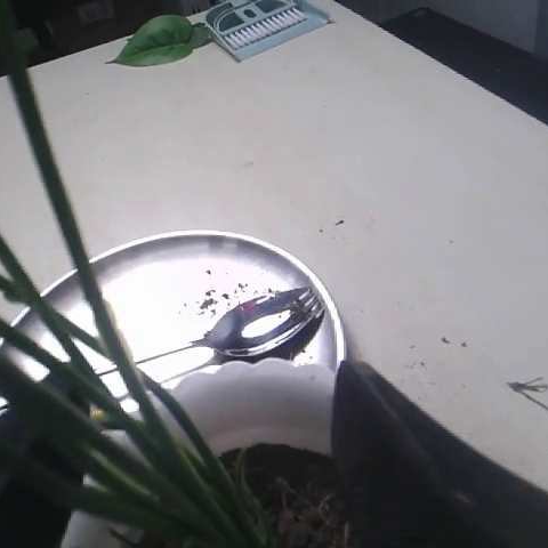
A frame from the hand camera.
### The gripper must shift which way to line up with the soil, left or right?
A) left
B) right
B) right

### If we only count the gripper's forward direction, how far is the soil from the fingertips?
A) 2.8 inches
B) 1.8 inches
B) 1.8 inches

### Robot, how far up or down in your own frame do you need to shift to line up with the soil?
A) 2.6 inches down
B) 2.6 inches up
A) 2.6 inches down

